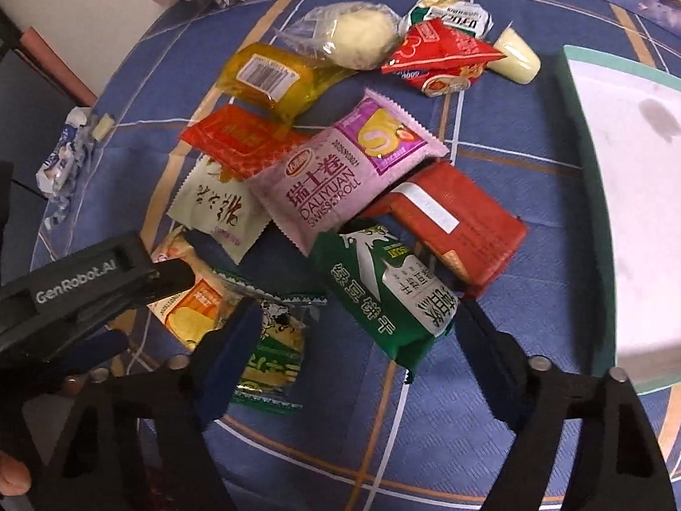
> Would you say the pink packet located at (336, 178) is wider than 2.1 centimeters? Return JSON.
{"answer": true}
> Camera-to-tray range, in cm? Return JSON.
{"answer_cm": 13.9}
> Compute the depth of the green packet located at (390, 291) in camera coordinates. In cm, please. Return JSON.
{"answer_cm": 11.8}
